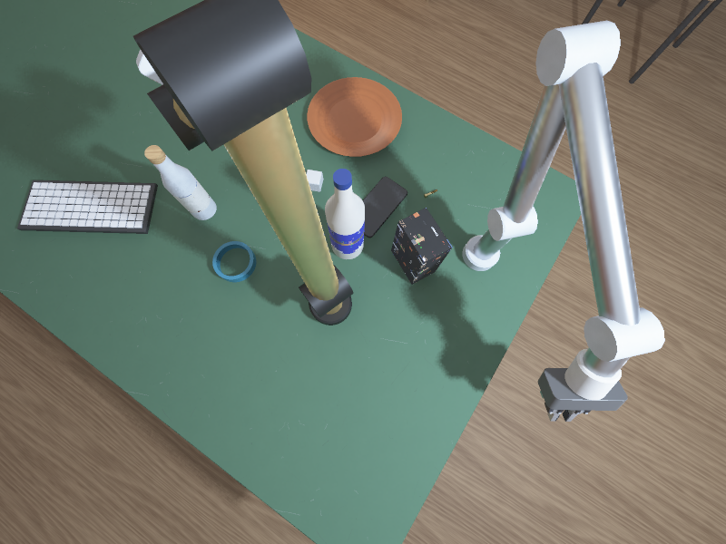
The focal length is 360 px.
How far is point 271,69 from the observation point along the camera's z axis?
8.44 inches

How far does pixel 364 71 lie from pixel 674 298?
1600 mm

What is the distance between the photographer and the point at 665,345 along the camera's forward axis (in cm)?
150.8

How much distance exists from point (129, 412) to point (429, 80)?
204.2cm

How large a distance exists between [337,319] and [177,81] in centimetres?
62.0

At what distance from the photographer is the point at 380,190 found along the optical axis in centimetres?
89.8

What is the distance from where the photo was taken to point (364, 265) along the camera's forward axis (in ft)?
2.792

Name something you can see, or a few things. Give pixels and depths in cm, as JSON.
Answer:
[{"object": "bottle", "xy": [181, 185], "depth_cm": 74.0}, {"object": "phone", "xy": [381, 204], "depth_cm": 88.7}]

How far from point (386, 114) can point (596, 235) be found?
66.7 centimetres

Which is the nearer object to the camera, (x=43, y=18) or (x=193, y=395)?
(x=193, y=395)

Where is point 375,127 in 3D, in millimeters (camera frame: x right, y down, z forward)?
(32, -381, 956)

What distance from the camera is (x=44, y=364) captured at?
1454 millimetres

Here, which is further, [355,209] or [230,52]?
[355,209]

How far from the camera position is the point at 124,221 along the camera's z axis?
0.856 meters

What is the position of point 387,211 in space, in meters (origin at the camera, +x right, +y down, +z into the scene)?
(0.061, -0.147, 0.882)

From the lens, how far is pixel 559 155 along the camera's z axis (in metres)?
1.763

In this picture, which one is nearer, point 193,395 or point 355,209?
point 355,209

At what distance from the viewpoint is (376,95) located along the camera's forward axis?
977mm
